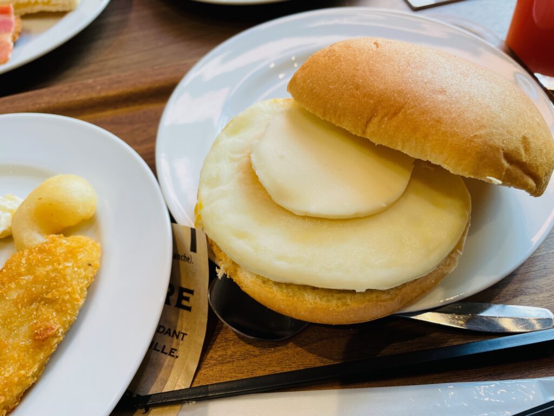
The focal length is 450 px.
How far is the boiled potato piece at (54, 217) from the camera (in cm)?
19.6
